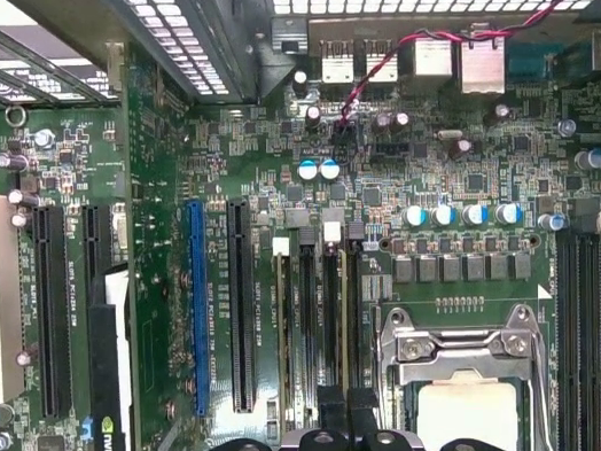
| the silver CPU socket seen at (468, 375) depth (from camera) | 192 mm |
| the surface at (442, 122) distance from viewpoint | 198 mm |
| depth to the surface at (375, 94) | 196 mm |
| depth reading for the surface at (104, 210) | 196 mm |
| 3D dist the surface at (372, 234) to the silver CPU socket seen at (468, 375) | 74 mm |
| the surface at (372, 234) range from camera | 198 mm |
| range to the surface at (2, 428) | 201 mm |
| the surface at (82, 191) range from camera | 201 mm |
